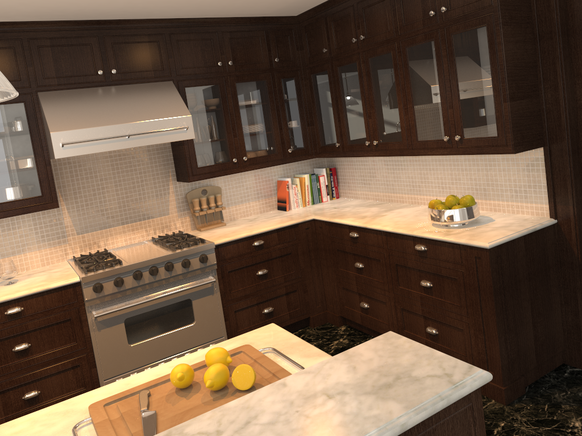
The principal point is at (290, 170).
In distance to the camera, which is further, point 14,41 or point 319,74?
point 319,74

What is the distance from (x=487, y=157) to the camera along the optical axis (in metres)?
3.30

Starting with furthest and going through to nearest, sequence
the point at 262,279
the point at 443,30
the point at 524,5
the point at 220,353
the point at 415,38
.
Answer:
1. the point at 262,279
2. the point at 415,38
3. the point at 443,30
4. the point at 524,5
5. the point at 220,353

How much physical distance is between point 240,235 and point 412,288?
1.31 m

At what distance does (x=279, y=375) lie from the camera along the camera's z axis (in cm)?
154

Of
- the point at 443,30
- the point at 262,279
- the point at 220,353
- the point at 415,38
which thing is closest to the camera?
the point at 220,353

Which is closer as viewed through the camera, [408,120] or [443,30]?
[443,30]

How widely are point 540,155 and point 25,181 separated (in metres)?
3.26

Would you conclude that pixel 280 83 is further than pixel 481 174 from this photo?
Yes

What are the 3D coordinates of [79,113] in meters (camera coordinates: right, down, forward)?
(-1.39, -0.37, 3.31)

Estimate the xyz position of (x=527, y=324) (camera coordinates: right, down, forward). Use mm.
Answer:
(1347, 876, 2856)

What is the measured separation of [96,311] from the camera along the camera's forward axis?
325cm

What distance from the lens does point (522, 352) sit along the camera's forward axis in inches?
111

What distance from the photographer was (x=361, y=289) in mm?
3727

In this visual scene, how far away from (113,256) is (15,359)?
2.76 feet

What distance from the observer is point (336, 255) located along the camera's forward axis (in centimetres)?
394

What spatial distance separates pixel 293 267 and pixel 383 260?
0.86 metres

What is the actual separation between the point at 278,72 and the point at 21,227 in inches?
90.9

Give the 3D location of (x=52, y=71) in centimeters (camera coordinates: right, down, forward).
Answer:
(-162, -67, 340)

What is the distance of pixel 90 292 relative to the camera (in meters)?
3.19

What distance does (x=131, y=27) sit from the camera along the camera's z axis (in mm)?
3658

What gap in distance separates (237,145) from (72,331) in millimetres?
1805

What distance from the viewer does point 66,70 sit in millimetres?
3447
